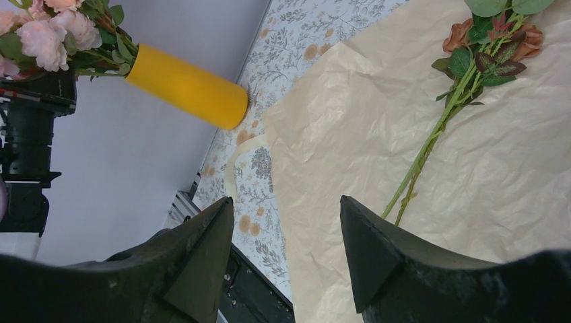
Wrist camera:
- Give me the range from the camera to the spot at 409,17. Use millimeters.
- About 479 mm.
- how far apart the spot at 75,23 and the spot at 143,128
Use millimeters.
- About 348 mm.
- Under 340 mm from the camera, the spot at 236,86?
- Nope.
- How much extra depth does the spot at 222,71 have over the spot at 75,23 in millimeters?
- About 366 mm.
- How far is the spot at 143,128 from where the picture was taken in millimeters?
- About 796 mm.
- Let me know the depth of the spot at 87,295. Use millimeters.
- About 47 mm.
